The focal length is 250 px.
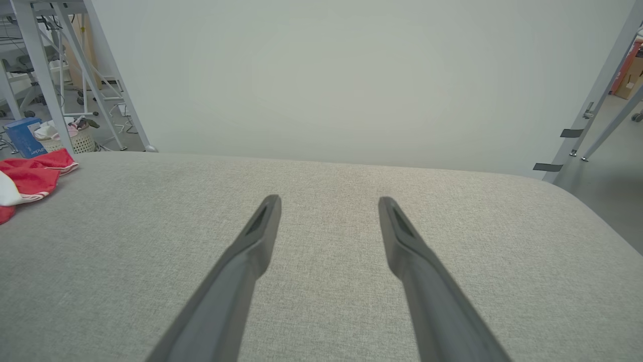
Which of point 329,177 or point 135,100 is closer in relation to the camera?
point 329,177

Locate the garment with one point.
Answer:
(29,176)

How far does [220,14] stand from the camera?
54.8 cm

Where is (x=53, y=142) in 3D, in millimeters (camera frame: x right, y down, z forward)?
(-1386, -199, 1216)

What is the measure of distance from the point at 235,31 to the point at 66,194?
0.46 metres

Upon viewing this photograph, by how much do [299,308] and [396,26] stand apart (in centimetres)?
53.8

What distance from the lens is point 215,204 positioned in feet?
1.15

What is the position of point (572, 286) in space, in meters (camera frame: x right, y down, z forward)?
(0.264, 0.112, 0.245)

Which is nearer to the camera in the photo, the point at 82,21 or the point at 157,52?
the point at 157,52

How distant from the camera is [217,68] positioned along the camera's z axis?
24.53 inches

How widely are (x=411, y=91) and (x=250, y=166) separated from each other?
394 millimetres

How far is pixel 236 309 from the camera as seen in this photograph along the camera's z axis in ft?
0.21

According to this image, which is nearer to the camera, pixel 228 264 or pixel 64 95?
pixel 228 264

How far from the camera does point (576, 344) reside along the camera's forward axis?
7.89 inches

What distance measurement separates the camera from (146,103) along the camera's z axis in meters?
0.73

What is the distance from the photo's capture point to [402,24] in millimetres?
492

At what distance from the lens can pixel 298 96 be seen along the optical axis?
2.038ft

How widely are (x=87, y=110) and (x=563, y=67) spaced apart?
9.484ft
